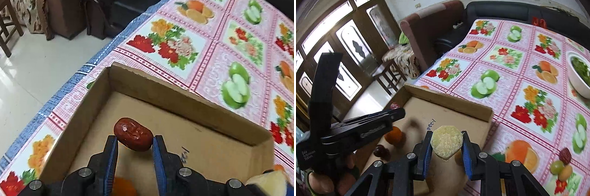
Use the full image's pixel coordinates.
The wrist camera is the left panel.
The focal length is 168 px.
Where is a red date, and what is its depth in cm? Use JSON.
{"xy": [133, 138], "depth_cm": 11.6}
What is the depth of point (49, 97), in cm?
104.5
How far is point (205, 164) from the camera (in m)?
0.153
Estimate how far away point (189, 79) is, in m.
0.210
